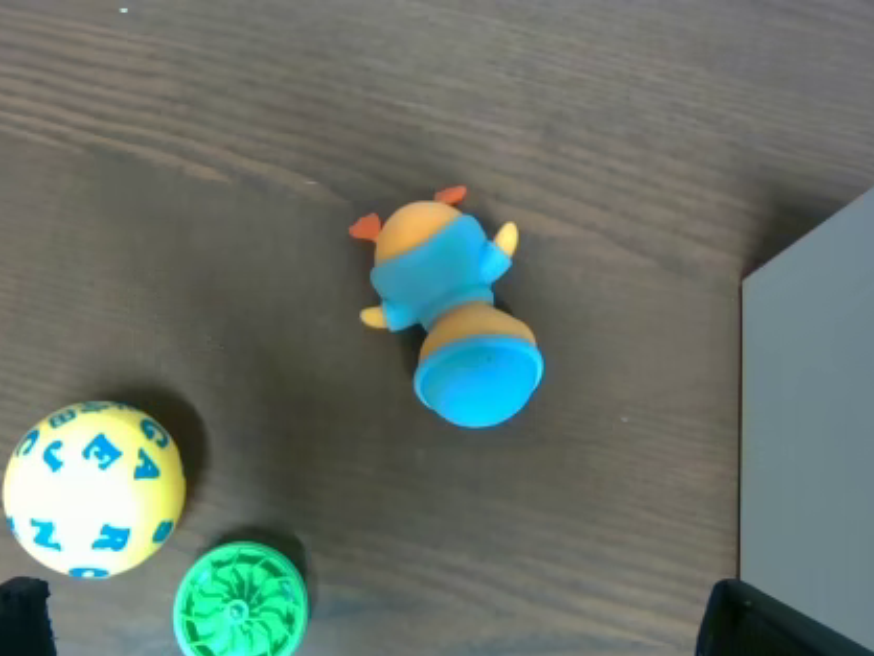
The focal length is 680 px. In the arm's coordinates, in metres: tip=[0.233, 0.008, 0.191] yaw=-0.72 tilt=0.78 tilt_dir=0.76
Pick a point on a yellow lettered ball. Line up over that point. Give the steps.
Yellow lettered ball: at (95, 477)
Going straight down, the gripper lands at: (324, 606)
Error right in the image: about -0.082 m
Error up in the image: about 0.043 m
Image right, in the arm's axes = (cos(yaw), sin(yaw)) = (cos(-0.72), sin(-0.72)) = (0.752, -0.659)
Image up, in the arm's axes = (-sin(yaw), cos(yaw)) = (0.659, 0.752)
Move = error right * image right + error up * image up = -0.082 * (0.752, -0.659) + 0.043 * (0.659, 0.752) = (-0.033, 0.086) m
New position = tip + move = (0.233, 0.008) + (-0.033, 0.086) = (0.200, 0.094) m
Distance to move = sqrt((-0.033)^2 + 0.086^2) = 0.092 m
Lined up before moving (within 0.02 m)? 0.092 >= 0.02, so no
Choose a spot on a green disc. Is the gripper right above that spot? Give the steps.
Green disc: at (239, 615)
Going straight down, the gripper lands at: (324, 606)
Error right in the image: about -0.033 m
Error up in the image: about -0.003 m
Image right, in the arm's axes = (cos(yaw), sin(yaw)) = (cos(-0.72), sin(-0.72)) = (0.752, -0.659)
Image up, in the arm's axes = (-sin(yaw), cos(yaw)) = (0.659, 0.752)
Move = error right * image right + error up * image up = -0.033 * (0.752, -0.659) + (-0.003) * (0.659, 0.752) = (-0.027, 0.019) m
New position = tip + move = (0.233, 0.008) + (-0.027, 0.019) = (0.206, 0.027) m
Distance to move = sqrt((-0.027)^2 + 0.019^2) = 0.033 m
Lined up (within 0.02 m)? 0.033 >= 0.02, so no
